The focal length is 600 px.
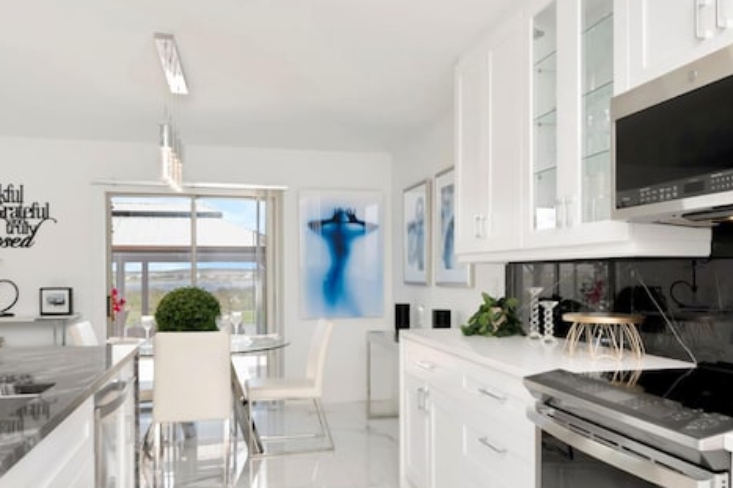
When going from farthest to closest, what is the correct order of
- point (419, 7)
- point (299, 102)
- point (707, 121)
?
point (299, 102)
point (419, 7)
point (707, 121)

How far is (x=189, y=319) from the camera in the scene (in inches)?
157

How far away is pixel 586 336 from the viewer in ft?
9.18

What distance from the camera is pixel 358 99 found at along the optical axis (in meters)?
4.36

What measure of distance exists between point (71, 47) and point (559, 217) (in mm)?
3058

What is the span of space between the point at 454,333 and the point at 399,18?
5.40 ft

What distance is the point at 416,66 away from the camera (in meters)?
3.66

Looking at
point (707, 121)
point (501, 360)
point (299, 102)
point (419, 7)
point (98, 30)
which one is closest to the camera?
point (707, 121)

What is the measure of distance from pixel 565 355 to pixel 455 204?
1.29m

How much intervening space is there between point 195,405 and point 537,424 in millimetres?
2425

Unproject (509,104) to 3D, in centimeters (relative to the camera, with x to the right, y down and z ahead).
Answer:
(66, -64, 276)

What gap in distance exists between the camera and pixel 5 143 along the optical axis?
511 cm

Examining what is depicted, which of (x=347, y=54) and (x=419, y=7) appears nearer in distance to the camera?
(x=419, y=7)

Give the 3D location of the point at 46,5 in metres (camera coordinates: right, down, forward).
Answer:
(-1.66, -1.24, 3.17)

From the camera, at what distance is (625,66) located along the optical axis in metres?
1.94

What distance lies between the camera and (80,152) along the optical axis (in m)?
5.26

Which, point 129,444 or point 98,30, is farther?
point 98,30

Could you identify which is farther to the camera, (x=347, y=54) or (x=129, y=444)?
(x=347, y=54)

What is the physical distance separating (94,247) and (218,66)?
2.33m

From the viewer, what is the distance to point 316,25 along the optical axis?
10.3ft

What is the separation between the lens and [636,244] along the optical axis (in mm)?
1973

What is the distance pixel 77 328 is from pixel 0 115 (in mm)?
1902

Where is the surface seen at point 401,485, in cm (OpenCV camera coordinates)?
(20, 136, 337)
